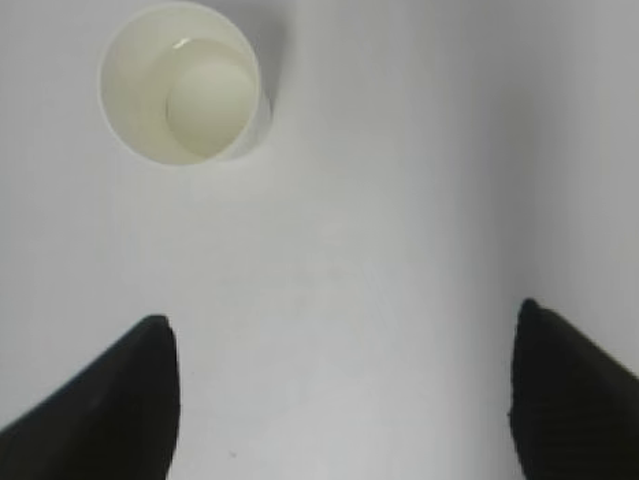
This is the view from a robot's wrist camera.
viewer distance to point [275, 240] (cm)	38.7
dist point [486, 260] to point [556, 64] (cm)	11.6
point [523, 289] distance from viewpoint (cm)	37.4
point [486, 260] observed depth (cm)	37.5
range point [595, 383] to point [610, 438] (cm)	0.7
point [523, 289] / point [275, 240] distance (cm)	14.3
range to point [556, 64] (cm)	36.9
